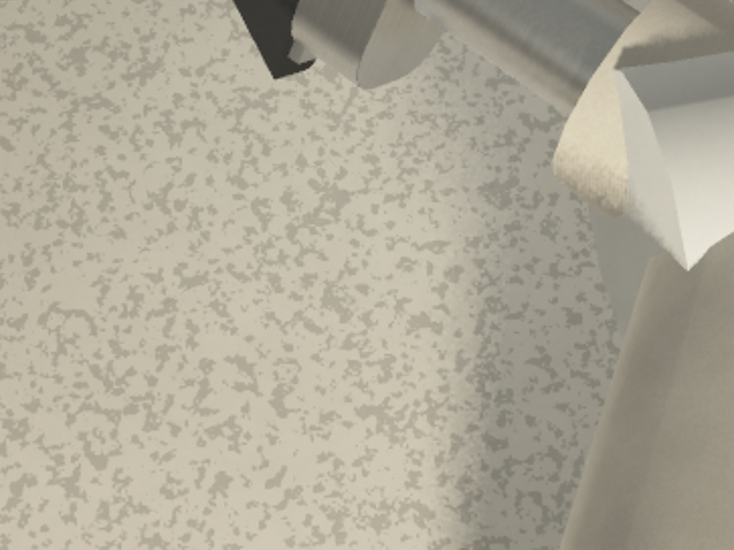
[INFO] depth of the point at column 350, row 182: 91 cm
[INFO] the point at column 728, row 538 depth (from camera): 37 cm
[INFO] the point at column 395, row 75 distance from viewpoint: 56 cm
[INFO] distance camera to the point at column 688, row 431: 39 cm
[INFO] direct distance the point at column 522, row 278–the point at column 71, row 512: 28 cm
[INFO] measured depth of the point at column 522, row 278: 88 cm
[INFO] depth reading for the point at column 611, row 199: 49 cm
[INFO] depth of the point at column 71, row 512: 82 cm
